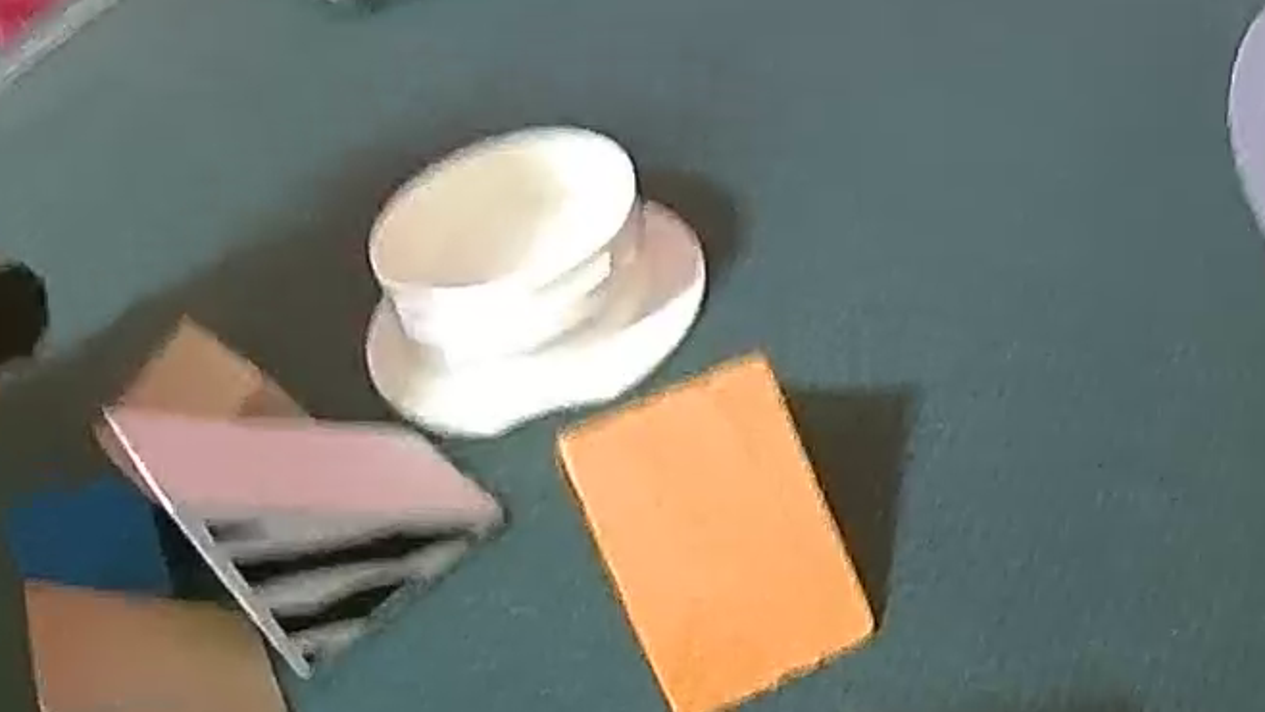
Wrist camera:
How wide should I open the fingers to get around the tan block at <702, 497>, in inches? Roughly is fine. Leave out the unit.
1
